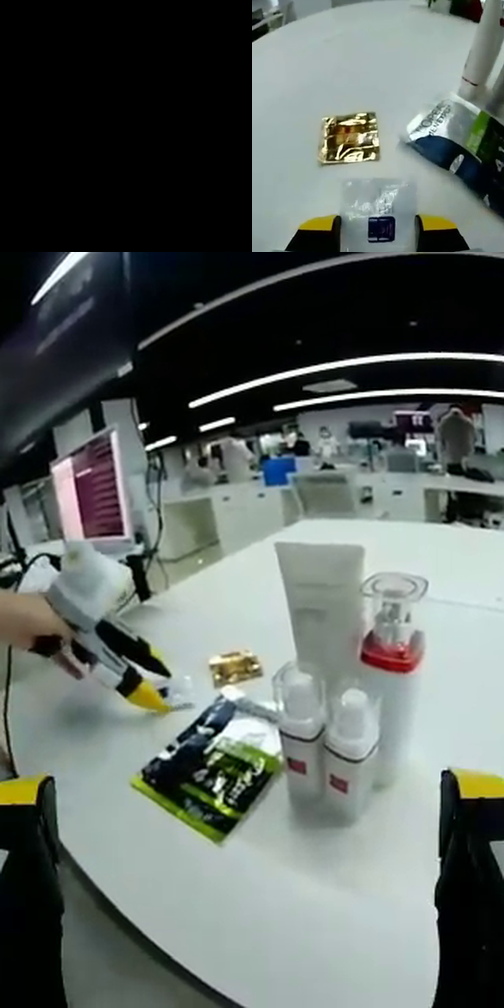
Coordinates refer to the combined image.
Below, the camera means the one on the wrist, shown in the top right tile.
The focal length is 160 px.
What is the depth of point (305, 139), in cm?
17.2
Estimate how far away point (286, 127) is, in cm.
18.5
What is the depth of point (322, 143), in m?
0.169
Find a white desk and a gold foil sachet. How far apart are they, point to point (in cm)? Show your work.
White desk: at (267, 99), depth ≈ 22.2 cm
Gold foil sachet: at (350, 137), depth ≈ 17.1 cm
Offset across the image ≈ 17.4 cm
Depth offset = 22.2 - 17.1 = 5.1 cm
Total distance = sqrt(offset across the image^2 + depth offset^2) = sqrt(17.4^2 + 5.1^2) = 18.1 cm
